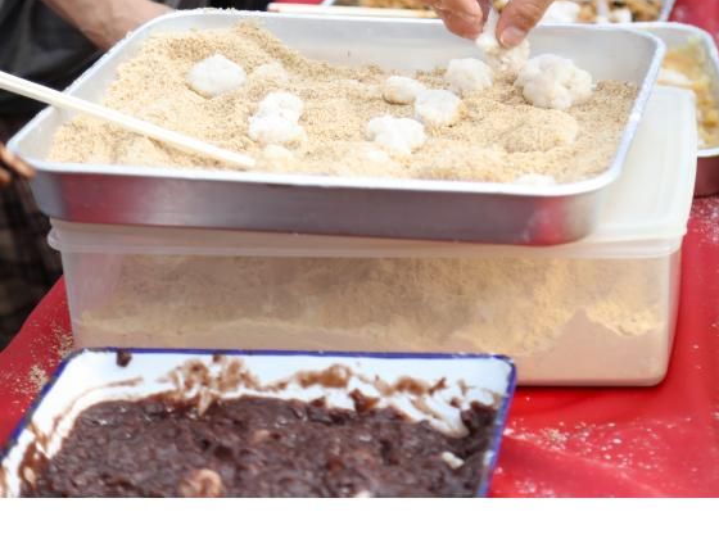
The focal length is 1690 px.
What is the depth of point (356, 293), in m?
1.068
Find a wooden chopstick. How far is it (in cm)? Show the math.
Pixel: (347, 10)
Endpoints: (267, 7), (435, 16)
Span in the image = sqrt((435 - 267)^2 + (16 - 7)^2) = 168 px
Physical span: about 14.9 cm
Depth = focal length * physical span / span in the image = 1690 * 14.9 / 168 = 149.9 cm
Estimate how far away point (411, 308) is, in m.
1.066
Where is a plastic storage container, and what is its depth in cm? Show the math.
Pixel: (411, 284)
Endpoints: (72, 304), (678, 268)
Span in the image = sqrt((678 - 72)^2 + (304 - 268)^2) = 607 px
Physical span: about 38.4 cm
Depth = focal length * physical span / span in the image = 1690 * 38.4 / 607 = 106.9 cm
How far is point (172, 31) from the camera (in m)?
1.220
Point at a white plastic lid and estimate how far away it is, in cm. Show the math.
Pixel: (620, 220)
Endpoints: (60, 250), (692, 184)
Span in the image = sqrt((692 - 60)^2 + (250 - 184)^2) = 635 px
Physical span: about 39.9 cm
Depth = focal length * physical span / span in the image = 1690 * 39.9 / 635 = 106.2 cm
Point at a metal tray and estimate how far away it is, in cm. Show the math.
Pixel: (343, 194)
Endpoints: (25, 158), (636, 127)
Span in the image = sqrt((636 - 25)^2 + (158 - 127)^2) = 612 px
Physical span: about 36.3 cm
Depth = focal length * physical span / span in the image = 1690 * 36.3 / 612 = 100.2 cm
